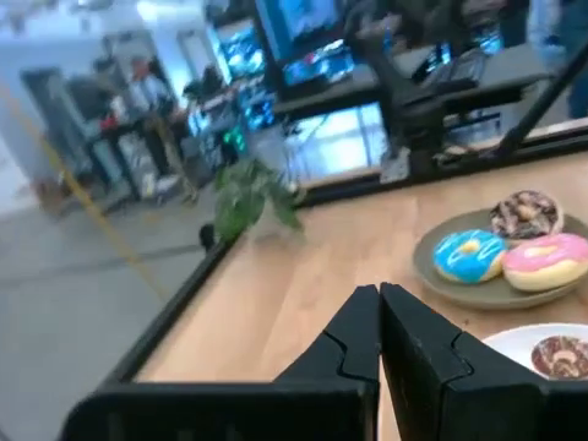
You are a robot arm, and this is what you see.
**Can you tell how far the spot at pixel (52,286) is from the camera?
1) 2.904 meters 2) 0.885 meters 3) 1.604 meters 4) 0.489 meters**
1

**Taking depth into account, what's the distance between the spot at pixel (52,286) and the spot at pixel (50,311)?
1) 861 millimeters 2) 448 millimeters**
2

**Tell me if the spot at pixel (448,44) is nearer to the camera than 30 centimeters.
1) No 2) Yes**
1

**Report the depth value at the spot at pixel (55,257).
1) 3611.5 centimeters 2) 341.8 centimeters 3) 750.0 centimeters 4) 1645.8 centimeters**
2

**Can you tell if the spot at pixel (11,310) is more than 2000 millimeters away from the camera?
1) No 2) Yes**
2

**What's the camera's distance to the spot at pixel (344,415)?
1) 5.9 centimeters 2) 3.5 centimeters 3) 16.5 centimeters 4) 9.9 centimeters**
2

